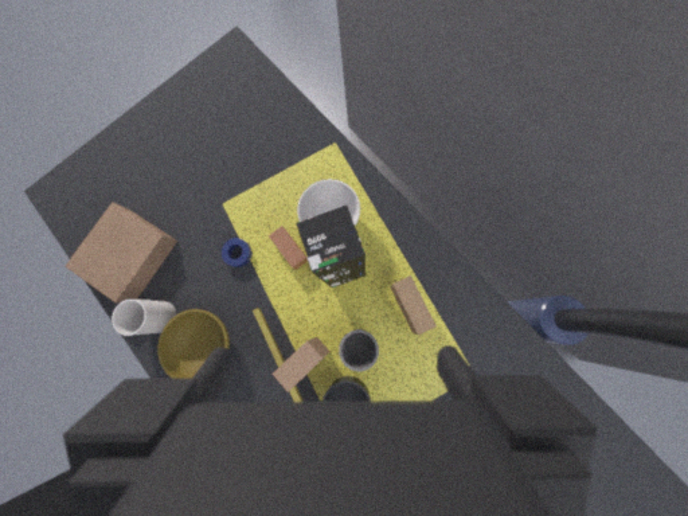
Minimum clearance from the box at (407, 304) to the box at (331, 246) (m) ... 0.05
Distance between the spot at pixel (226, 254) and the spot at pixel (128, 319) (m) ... 0.22
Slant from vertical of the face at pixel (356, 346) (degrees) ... 90
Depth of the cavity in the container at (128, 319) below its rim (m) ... 0.09
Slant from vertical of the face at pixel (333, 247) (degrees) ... 90
